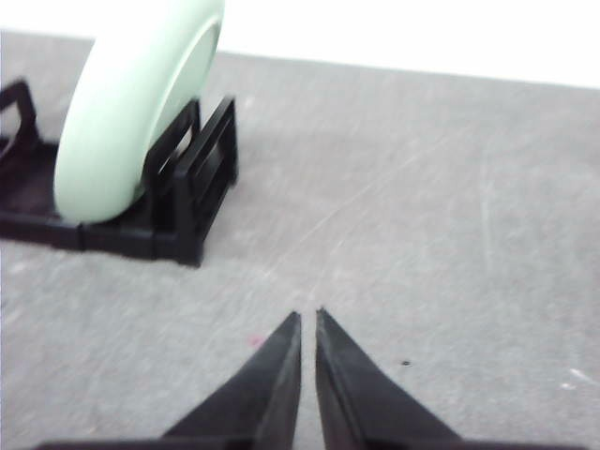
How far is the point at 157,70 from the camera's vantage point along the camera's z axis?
21.2cm

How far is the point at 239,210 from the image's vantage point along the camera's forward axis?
0.351 m

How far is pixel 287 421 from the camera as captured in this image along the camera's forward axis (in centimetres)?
8.9

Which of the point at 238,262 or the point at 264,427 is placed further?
the point at 238,262

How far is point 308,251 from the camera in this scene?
0.317 meters

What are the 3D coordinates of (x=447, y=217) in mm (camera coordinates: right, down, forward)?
(120, -6, 364)

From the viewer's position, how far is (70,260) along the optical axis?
29.4cm

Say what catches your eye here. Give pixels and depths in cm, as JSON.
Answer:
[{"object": "pale green plate", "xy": [131, 104], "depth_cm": 20.9}, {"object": "rack", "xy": [191, 202], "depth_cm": 26.7}]

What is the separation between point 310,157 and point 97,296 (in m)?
0.236

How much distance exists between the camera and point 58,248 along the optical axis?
29.9cm

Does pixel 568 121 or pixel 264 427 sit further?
pixel 568 121

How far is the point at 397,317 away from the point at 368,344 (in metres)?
0.030

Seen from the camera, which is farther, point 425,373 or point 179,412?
point 425,373

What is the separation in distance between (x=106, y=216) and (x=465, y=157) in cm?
35.1

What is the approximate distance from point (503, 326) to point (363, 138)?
0.261 meters

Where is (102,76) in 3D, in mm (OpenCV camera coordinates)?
(-95, -68, 197)

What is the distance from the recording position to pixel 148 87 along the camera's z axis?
8.36 inches

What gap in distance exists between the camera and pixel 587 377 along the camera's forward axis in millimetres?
249
